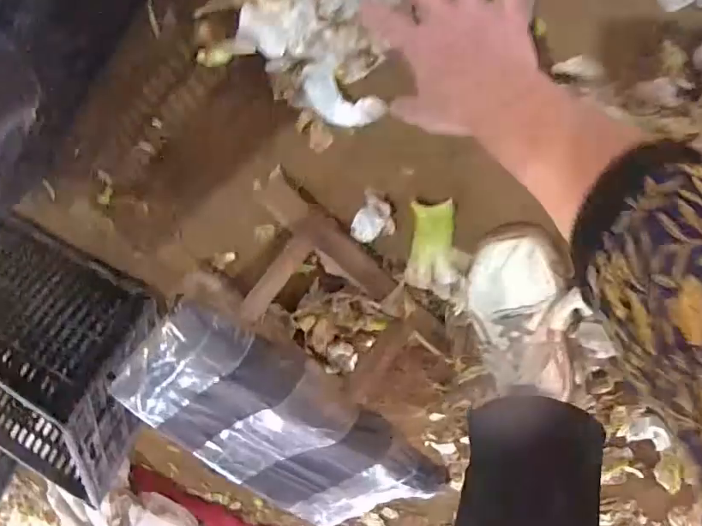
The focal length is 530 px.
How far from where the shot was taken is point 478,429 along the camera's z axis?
1.469ft

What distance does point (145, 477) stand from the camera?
111.6 cm

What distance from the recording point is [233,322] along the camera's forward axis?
39.2 cm

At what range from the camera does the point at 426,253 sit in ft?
1.73

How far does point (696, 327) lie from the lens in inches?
5.59

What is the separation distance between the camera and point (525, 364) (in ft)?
1.55

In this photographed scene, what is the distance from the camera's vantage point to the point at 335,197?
20.91 inches

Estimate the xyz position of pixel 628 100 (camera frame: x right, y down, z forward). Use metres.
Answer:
(0.211, -0.140, 0.370)

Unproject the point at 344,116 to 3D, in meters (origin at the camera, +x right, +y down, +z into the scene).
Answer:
(-0.010, -0.131, 0.464)

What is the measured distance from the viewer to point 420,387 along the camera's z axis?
670mm

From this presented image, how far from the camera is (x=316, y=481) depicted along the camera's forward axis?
0.48 meters
